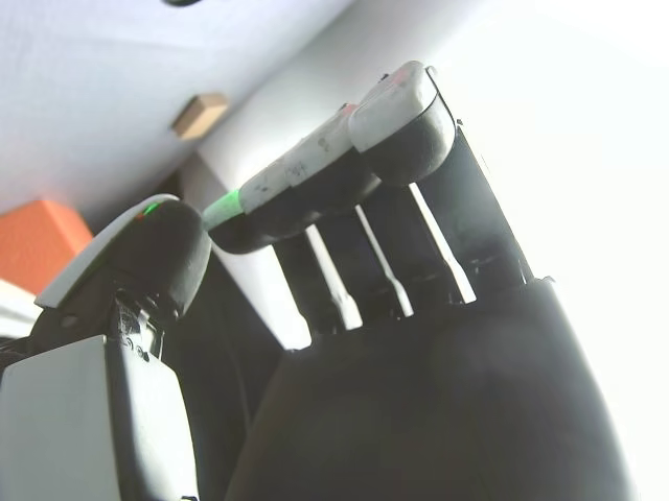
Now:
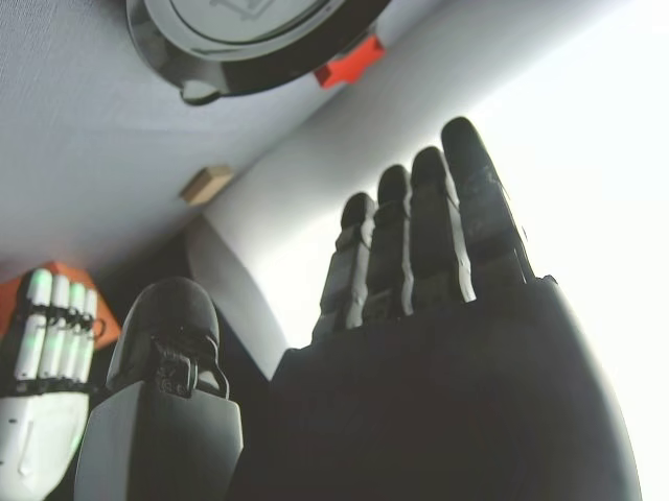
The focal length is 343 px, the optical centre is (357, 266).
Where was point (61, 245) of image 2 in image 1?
[45, 180]
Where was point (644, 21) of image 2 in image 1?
out of view
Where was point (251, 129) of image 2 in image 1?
[247, 49]
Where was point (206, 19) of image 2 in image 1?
out of view
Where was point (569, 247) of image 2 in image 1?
[591, 196]
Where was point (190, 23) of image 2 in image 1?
out of view
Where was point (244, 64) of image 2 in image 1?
out of view
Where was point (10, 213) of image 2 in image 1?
out of view
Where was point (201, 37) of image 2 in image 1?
out of view
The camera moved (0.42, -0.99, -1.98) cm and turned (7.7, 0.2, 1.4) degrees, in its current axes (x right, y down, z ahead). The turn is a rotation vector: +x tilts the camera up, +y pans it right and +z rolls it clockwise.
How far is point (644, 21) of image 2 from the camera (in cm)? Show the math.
Match in image 1: out of view, so can't triangulate
Estimated depth ~ 27.2 cm
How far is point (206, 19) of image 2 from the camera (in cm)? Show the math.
Match in image 1: out of view, so can't triangulate
Estimated depth ~ 17.8 cm
